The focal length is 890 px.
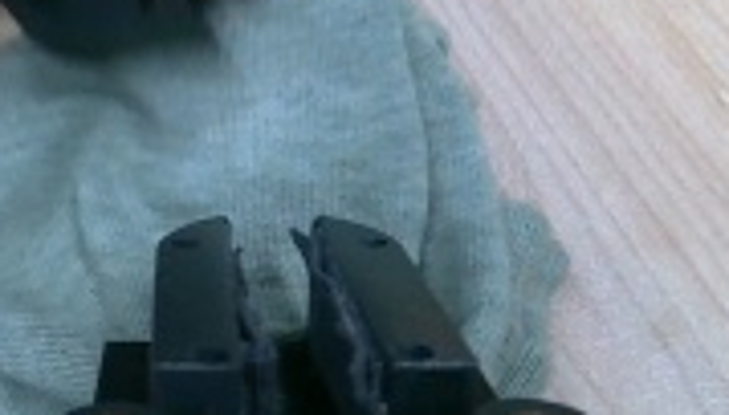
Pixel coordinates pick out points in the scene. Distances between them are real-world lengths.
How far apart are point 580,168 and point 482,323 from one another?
0.05 m

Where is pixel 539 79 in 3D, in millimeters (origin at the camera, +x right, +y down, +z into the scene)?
(27, -20, 148)

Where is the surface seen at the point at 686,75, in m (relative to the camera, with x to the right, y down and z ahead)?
(0.049, -0.021, 0.151)

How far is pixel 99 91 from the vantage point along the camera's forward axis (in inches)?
4.52

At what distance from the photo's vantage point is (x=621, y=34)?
153mm

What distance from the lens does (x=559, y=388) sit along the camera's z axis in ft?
0.43

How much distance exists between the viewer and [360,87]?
0.11 metres

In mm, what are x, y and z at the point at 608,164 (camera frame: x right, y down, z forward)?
(36, -6, 144)

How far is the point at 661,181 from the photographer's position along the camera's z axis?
144 mm

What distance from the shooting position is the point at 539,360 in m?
0.13

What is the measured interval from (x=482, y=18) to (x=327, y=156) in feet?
0.19

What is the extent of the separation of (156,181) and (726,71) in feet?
0.31

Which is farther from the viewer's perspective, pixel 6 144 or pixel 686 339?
pixel 686 339

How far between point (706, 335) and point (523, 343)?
36 mm

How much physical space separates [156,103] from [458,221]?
0.130ft

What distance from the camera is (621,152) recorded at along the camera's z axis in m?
0.14

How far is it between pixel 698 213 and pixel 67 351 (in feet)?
0.31

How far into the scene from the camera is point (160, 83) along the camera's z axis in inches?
4.32

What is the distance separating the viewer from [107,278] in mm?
102

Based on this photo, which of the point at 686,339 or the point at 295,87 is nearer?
the point at 295,87
